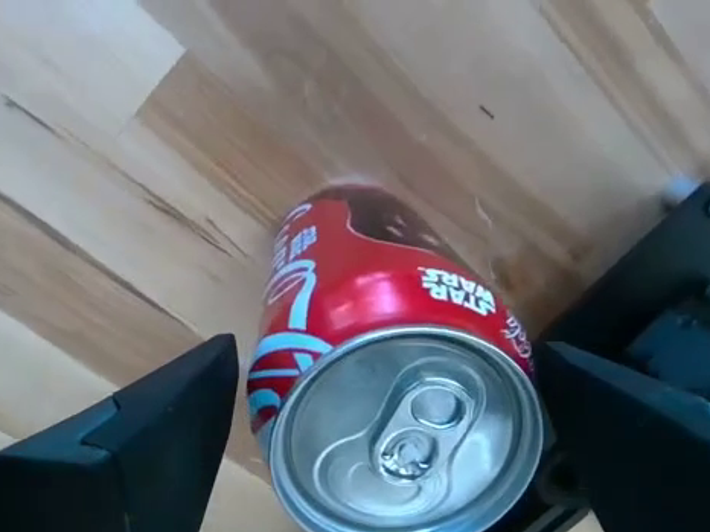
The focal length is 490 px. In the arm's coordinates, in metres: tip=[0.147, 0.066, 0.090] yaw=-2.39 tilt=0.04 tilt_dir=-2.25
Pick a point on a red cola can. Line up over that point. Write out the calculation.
Red cola can: at (381, 387)
Spot straight below the gripper: (402, 357)
Gap right in the image ≈ -0.005 m
Gap up in the image ≈ -0.002 m
Image right, in the arm's axes = (cos(yaw), sin(yaw)) = (cos(-2.39), sin(-2.39)) = (-0.731, -0.683)
Image up, in the arm's axes = (-sin(yaw), cos(yaw)) = (0.683, -0.731)
Move = gap right · image right + gap up · image up = -0.005 · (-0.731, -0.683) + (-0.002) · (0.683, -0.731) = (0.002, 0.005) m
Target = tip + move = (0.147, 0.066) + (0.002, 0.005) = (0.149, 0.071) m
Distance to move = √(0.002² + 0.005²) = 0.005 m
Lined up to begin with (within 0.02 m)? 0.005 < 0.02, so yes
